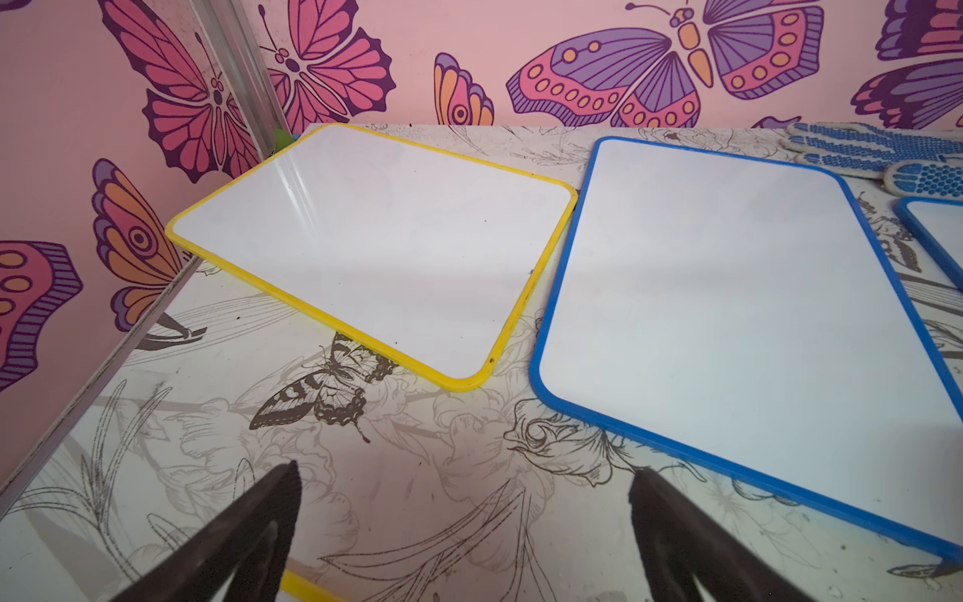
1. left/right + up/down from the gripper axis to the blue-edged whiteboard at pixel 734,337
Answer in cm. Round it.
It's 16 centimetres right and 3 centimetres down.
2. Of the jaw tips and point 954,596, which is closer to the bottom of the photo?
Point 954,596 is nearer the bottom of the photo than the jaw tips.
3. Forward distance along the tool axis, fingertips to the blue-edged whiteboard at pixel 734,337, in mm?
About 110 millimetres, forward only.
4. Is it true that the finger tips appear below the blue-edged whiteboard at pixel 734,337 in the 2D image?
Yes.
